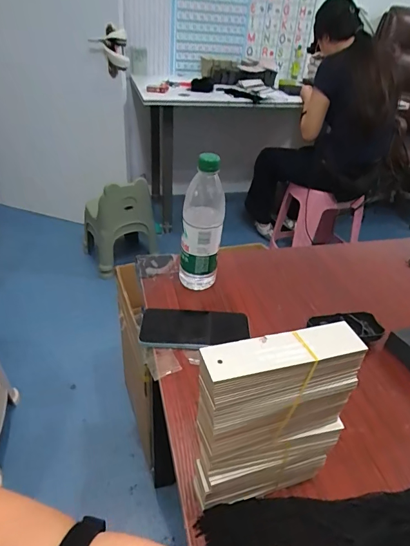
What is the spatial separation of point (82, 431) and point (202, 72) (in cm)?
186.6

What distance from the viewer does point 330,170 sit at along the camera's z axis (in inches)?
69.19

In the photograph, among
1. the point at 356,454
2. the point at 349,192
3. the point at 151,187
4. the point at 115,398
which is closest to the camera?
the point at 356,454

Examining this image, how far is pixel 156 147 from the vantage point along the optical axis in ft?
7.044

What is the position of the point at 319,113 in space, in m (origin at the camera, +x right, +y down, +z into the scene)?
(0.468, -0.652, 1.578)

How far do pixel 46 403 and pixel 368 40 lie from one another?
5.671ft

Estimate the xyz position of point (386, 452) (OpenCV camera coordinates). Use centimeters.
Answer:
(21.5, 21.3, 45.7)

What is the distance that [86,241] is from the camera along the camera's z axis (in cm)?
192.1

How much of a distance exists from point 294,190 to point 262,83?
1.976 feet

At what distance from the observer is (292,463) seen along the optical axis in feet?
1.215

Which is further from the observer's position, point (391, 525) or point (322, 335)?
point (391, 525)

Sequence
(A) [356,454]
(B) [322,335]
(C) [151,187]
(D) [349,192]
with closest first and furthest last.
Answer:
(B) [322,335]
(A) [356,454]
(D) [349,192]
(C) [151,187]

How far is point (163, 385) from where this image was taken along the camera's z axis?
50.8 cm

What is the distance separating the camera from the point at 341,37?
156.0 centimetres

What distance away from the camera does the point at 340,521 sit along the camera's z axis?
1.195ft

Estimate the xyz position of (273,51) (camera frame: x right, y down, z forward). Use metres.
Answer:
(0.380, -1.241, 2.159)

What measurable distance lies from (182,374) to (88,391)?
91.0 cm

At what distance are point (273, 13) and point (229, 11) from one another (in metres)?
0.301

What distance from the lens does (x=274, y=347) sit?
0.290 m

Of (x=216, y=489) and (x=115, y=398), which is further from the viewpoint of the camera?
(x=115, y=398)

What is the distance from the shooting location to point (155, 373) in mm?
511

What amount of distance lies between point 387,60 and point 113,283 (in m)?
1.442
